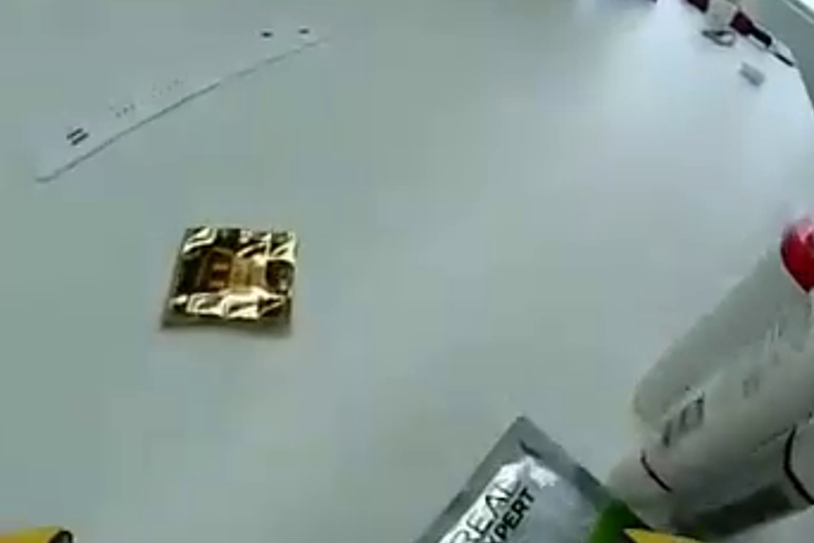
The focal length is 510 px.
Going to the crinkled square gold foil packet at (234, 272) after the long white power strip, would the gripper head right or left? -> right
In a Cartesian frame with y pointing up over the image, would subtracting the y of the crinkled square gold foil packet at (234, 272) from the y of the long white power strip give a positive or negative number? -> positive
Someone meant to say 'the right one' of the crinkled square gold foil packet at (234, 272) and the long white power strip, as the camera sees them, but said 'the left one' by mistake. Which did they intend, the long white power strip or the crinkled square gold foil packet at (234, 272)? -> the crinkled square gold foil packet
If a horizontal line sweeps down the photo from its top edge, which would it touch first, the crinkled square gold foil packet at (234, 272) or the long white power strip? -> the long white power strip
